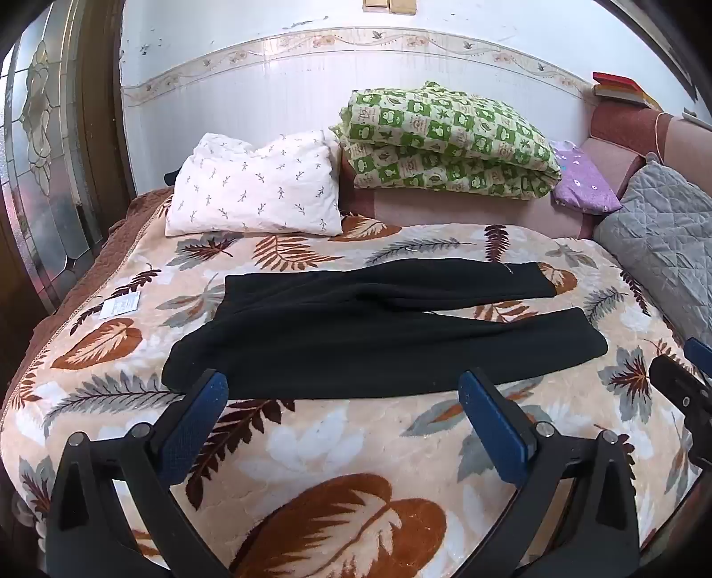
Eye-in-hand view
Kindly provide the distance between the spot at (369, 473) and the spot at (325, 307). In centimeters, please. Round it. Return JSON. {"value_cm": 18}
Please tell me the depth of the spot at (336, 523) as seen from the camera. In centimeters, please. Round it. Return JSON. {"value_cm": 15}
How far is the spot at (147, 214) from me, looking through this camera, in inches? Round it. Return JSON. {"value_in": 22}
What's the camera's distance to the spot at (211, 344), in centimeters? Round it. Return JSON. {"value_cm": 26}
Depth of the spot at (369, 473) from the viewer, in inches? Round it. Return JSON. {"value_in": 7}
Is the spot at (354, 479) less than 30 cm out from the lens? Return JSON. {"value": true}
